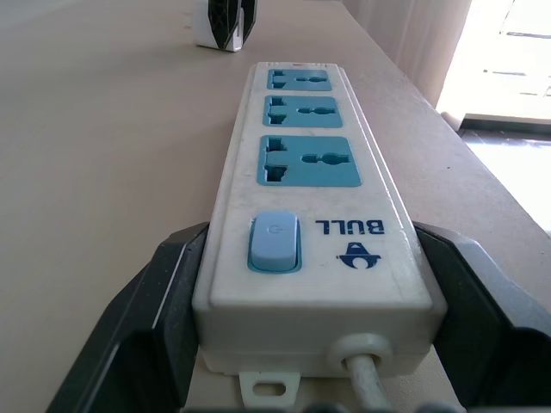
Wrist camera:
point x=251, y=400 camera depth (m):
0.09
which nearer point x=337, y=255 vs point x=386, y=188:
point x=337, y=255
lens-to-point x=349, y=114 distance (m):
0.15
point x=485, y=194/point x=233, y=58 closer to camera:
point x=485, y=194
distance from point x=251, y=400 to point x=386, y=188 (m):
0.07
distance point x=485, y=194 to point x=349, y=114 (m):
0.08
